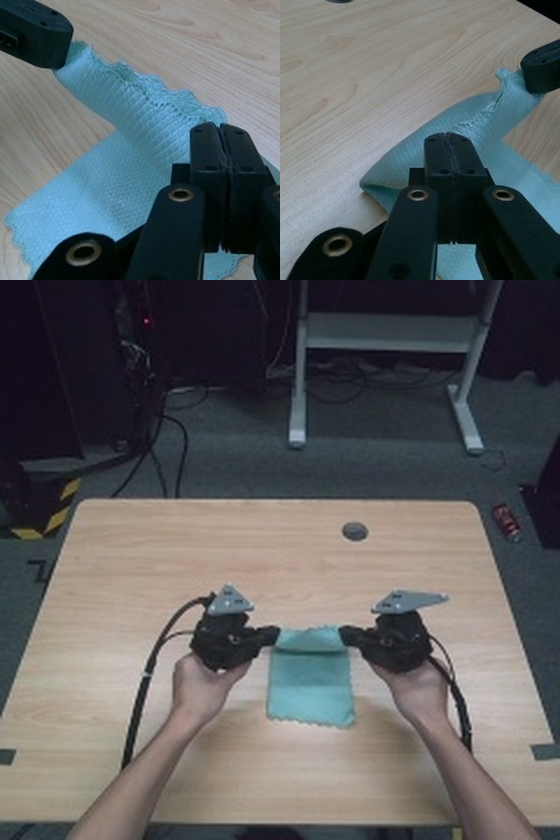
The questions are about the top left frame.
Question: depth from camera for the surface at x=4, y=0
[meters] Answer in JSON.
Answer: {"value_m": 0.141}

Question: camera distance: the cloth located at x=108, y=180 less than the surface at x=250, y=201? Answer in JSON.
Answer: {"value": false}

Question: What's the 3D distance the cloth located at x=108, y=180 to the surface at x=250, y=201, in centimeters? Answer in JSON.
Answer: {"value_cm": 14.2}

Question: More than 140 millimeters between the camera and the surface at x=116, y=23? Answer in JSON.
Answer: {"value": true}

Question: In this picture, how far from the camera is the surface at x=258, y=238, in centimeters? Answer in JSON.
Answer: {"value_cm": 7.3}

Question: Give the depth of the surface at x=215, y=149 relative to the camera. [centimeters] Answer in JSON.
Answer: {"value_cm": 8.5}

